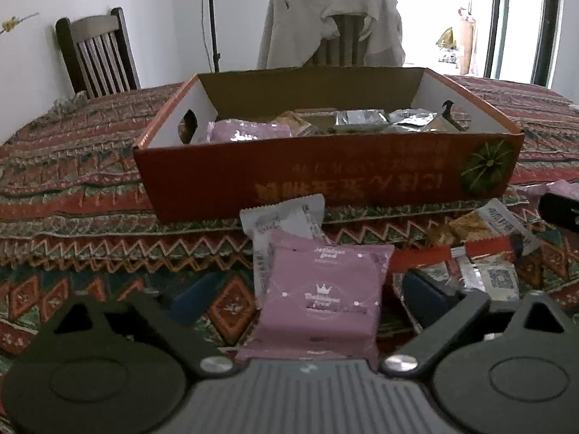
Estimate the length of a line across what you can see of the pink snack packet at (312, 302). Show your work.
Real span ≈ 5.8 cm
Edges: (265, 296), (380, 311)
Span in the image = √((380 - 265)² + (311 - 296)²) = 116 px
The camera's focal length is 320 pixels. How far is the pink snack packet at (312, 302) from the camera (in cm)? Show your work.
Distance from the camera = focal length × real span / span in the image = 320 × 5.8 / 116 = 16.0 cm
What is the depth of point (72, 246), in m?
0.22
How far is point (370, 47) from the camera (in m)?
1.09
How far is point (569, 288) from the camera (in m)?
0.17
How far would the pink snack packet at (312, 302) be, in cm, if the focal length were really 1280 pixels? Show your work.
Distance from the camera = focal length × real span / span in the image = 1280 × 5.8 / 116 = 64.0 cm
